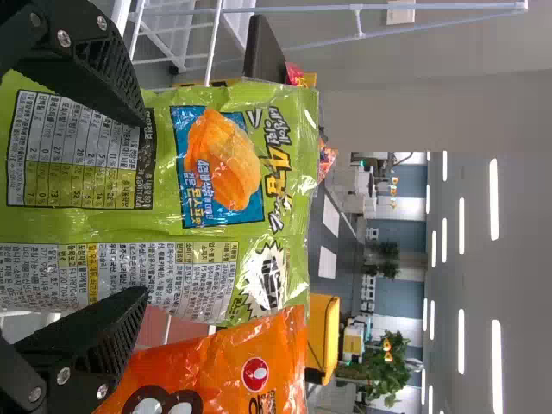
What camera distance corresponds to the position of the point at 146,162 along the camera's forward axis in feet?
0.56

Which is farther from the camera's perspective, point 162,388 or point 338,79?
point 338,79

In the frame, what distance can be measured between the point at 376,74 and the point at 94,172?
1521mm

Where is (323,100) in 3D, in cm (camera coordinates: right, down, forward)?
(20.9, -50.8, 164.7)

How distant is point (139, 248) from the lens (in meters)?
0.17

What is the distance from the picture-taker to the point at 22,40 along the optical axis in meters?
0.09

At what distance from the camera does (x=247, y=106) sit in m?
0.20

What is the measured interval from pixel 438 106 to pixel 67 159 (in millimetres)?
1707

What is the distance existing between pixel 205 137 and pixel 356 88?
4.836 feet

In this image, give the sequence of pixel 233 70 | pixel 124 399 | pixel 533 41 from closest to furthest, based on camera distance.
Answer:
1. pixel 124 399
2. pixel 533 41
3. pixel 233 70

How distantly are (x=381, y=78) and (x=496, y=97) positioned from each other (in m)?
0.50

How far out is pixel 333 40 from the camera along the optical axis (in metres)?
1.46

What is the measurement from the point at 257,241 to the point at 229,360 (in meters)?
0.06

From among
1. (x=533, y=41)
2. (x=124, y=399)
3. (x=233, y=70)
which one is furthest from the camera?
(x=233, y=70)

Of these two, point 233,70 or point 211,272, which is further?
point 233,70

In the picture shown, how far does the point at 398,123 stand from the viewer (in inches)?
69.30

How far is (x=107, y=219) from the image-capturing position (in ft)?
0.54

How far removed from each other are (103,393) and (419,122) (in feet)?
6.09

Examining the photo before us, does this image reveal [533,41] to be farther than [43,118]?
Yes

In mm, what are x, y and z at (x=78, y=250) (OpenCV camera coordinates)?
(-95, 21, 159)

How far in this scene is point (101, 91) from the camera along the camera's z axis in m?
0.13

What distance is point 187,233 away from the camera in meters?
0.17

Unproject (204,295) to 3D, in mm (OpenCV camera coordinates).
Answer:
(-39, 48, 179)
